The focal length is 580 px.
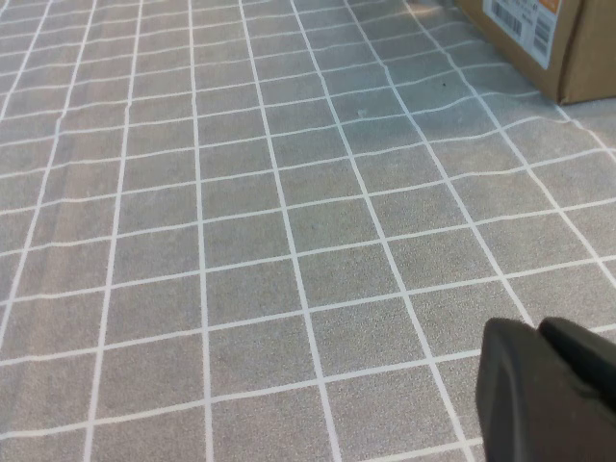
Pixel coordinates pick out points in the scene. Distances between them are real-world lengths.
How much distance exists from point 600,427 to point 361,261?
23.2 cm

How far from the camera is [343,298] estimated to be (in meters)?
0.28

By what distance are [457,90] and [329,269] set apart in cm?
19.2

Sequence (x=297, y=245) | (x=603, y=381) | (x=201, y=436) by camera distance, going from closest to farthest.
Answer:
(x=603, y=381) < (x=201, y=436) < (x=297, y=245)

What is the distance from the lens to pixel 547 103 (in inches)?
15.38

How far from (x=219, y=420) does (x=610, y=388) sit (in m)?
0.18

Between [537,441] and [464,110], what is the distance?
35.7 cm

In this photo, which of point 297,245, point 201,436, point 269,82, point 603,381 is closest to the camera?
point 603,381

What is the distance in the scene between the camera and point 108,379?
0.26 m

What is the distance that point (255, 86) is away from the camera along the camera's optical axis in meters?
0.45

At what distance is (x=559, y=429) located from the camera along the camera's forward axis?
0.229 feet

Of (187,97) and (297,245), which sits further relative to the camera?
(187,97)

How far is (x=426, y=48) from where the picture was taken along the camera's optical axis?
18.31 inches

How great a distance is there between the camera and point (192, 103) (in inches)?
17.22

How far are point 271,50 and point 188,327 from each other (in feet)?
0.96

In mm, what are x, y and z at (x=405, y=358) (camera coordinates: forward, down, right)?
(256, 50, 44)

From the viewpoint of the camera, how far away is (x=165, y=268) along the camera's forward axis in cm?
31.1

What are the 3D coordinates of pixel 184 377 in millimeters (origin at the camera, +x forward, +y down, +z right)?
(259, 59, -53)

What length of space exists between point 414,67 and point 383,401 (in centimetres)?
28.9

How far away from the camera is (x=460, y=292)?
0.921ft

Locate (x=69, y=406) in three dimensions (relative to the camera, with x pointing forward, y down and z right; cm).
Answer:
(25.4, 7.0, -10.1)

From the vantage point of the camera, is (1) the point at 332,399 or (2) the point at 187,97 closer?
(1) the point at 332,399

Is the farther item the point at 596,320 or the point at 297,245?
the point at 297,245
